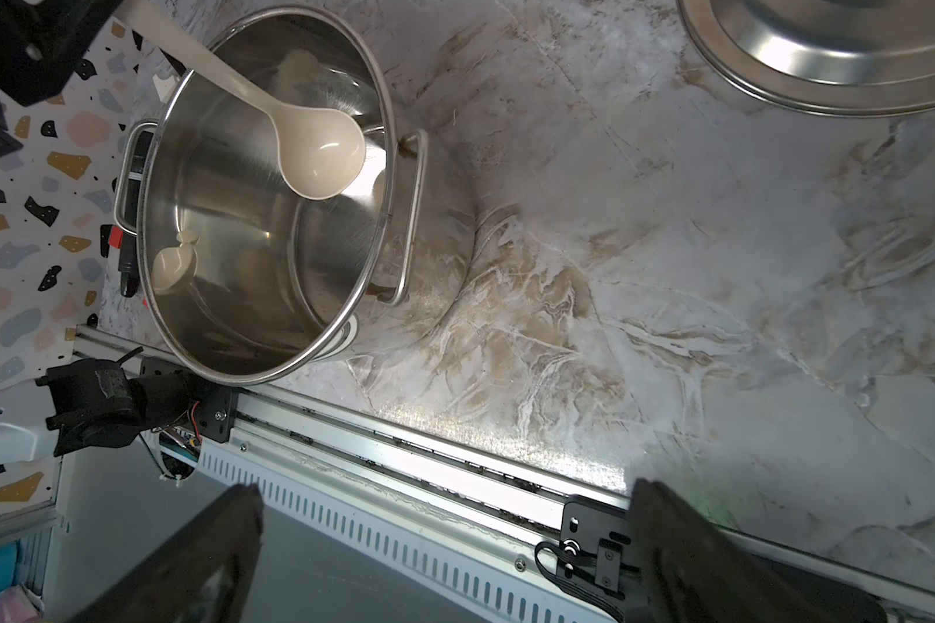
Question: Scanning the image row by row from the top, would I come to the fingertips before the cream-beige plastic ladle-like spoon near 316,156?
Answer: No.

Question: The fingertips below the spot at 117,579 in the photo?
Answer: No.

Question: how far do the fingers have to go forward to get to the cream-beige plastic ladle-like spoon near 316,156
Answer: In the pointing direction, the distance still to close between the jaws and the cream-beige plastic ladle-like spoon near 316,156 is 268 mm.

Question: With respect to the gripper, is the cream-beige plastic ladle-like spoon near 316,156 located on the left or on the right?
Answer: In this image, the cream-beige plastic ladle-like spoon near 316,156 sits on the gripper's left.

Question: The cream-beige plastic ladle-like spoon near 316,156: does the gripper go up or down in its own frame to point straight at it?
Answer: For pointing at the cream-beige plastic ladle-like spoon near 316,156, the required vertical shift in gripper coordinates is up.

